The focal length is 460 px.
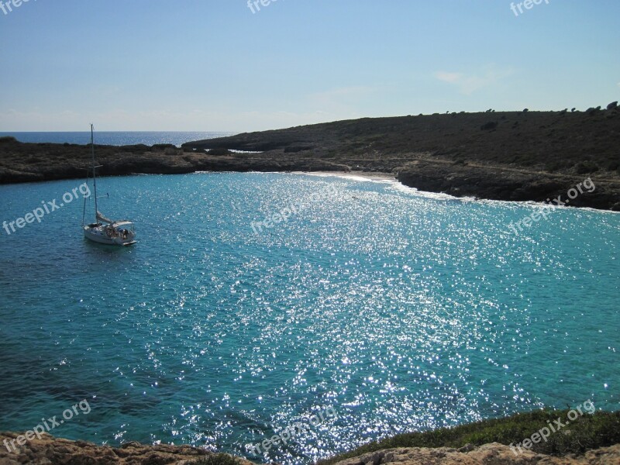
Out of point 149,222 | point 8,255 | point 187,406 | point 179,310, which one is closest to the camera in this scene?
point 187,406

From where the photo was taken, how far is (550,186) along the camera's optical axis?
216 ft

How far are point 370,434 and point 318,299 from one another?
1385cm

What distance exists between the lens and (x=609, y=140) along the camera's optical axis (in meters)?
79.4

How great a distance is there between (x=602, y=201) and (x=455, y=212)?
19172 millimetres

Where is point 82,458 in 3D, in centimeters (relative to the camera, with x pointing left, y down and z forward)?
(608, 604, 1219)

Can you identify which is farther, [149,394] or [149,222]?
[149,222]

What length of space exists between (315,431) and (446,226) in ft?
131

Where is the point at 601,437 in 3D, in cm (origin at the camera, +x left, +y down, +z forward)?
(-688, 483, 1075)

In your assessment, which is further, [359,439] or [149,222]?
[149,222]

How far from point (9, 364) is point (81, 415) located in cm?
647

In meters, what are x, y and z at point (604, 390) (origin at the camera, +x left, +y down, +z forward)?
(-12.51, 6.74, 19.39)

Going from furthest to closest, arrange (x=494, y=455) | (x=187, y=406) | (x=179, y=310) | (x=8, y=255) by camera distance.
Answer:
(x=8, y=255) > (x=179, y=310) > (x=187, y=406) > (x=494, y=455)

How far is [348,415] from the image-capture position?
1791 centimetres

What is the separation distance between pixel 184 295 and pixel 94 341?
7496mm

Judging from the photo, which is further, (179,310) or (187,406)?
(179,310)

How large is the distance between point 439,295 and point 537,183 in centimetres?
4485

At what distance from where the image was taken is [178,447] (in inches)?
544

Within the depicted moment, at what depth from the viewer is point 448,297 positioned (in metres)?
30.6

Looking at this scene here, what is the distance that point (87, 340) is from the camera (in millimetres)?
23906

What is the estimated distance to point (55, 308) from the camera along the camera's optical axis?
28.2 meters

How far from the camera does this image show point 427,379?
67.5 feet

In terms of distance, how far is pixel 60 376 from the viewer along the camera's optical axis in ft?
66.7
